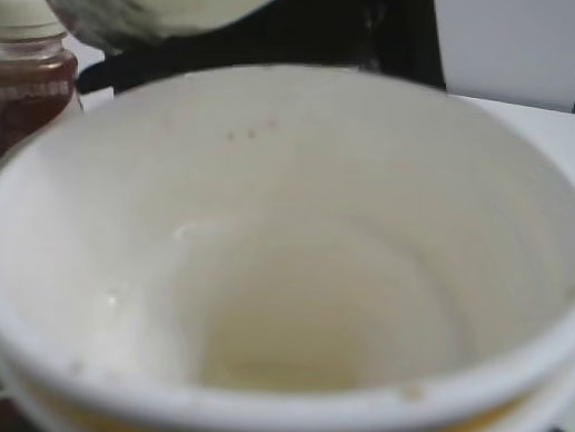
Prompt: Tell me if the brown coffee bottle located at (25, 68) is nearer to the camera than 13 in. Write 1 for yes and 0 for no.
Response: 1

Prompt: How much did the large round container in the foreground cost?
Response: The photo can't show what the container cost.

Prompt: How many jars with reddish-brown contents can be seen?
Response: One

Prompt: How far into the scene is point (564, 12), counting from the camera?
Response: Roughly 20.8 in

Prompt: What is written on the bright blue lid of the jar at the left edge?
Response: The jar's lid isn't bright blue; it is a pale cream or white colour.

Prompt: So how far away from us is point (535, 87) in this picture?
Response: Roughly 22.5 in

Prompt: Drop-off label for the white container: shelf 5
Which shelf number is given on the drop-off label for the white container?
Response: Shelf 5

